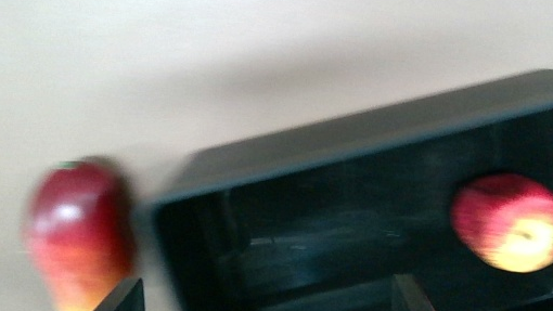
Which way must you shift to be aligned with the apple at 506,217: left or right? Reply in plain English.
The apple at 506,217 lies to the gripper's right.
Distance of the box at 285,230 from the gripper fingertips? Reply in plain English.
The gap between the jaw tips and the box is about 18.5 cm.
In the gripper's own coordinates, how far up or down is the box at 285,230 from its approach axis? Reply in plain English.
In gripper coordinates, the vertical correction needed to align with the box at 285,230 is 3.9 cm down.
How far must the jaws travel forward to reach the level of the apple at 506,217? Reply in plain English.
The forward offset of the apple at 506,217 from the gripper's fingertips along the gripper's axis is 13.0 cm.
